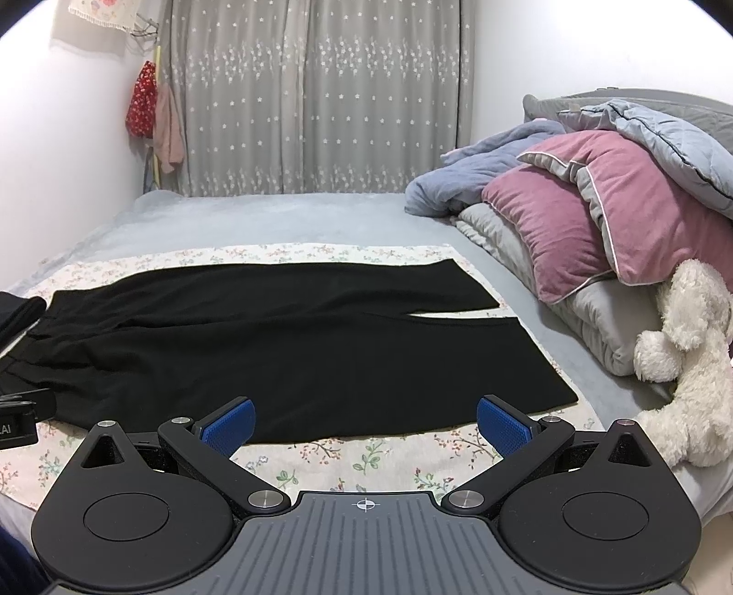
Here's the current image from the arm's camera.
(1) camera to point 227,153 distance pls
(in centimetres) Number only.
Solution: 215.7
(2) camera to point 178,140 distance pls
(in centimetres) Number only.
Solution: 201.3
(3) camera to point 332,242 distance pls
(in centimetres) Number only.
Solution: 87.4
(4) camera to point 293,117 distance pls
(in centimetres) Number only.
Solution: 202.7
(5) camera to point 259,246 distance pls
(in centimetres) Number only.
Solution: 82.1
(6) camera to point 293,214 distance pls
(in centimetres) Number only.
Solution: 113.1
